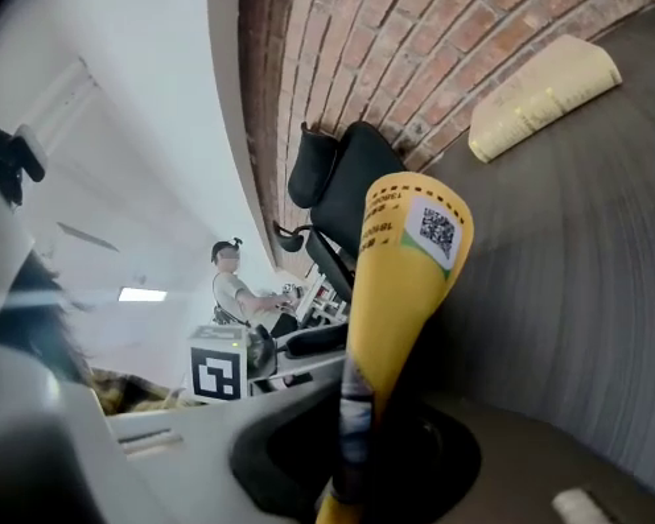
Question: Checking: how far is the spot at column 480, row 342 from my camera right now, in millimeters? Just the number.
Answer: 118

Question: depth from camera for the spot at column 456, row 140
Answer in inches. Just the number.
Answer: 16.0

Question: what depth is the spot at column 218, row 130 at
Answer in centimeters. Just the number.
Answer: 68.8

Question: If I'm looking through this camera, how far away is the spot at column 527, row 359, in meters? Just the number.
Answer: 0.076

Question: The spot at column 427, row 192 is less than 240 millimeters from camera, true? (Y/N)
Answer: Y.

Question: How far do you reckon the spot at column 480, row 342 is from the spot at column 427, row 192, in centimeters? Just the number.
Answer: 12.0

